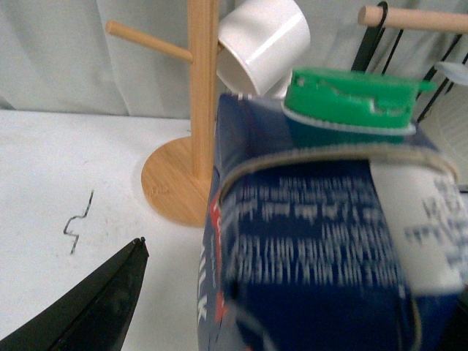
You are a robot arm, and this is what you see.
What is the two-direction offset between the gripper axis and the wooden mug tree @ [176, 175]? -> 68 mm left, 78 mm down.
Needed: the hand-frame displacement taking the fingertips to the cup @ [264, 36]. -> 13 mm right, 54 mm up, 158 mm forward.
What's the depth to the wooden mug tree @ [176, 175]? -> 303 mm.
